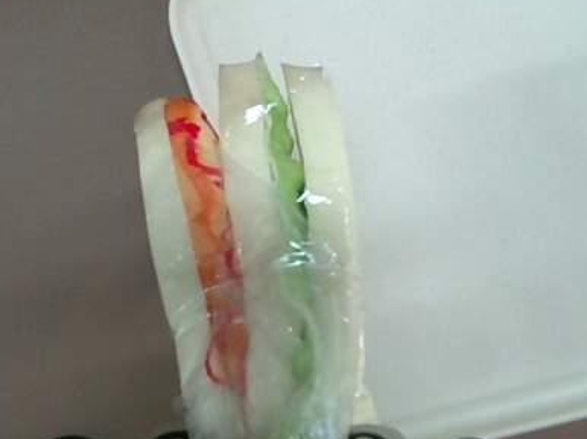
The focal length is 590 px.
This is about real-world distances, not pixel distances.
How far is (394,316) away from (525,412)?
0.085 m

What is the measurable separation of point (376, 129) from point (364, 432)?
7.06 inches

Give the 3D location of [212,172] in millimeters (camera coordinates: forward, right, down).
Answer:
(139, -19, -11)

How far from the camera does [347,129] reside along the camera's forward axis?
10.96 inches

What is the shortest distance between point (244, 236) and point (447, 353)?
0.644 feet

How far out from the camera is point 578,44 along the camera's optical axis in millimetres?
257

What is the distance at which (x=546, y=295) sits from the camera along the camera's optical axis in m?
0.284

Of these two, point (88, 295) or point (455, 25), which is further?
point (88, 295)

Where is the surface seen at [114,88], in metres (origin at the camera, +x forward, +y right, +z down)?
(0.291, -0.086, -0.063)

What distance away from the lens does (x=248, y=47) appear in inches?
10.85

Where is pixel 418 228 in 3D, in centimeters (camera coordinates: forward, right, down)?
(28.4, 6.1, 0.4)

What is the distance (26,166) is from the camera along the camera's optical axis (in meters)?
0.305

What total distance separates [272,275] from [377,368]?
190 mm

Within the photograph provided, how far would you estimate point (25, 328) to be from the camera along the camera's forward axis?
1.068 feet

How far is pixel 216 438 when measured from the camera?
4.73 inches

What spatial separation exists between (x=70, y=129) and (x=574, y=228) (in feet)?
0.822

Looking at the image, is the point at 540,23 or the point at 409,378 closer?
the point at 540,23

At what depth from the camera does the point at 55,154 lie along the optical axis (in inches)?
11.88

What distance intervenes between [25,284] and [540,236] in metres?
0.265

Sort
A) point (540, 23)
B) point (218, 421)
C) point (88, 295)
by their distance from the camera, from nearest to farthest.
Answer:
point (218, 421), point (540, 23), point (88, 295)

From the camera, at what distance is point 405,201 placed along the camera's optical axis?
28.2cm

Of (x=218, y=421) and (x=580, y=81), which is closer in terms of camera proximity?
(x=218, y=421)

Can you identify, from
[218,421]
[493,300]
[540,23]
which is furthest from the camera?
[493,300]
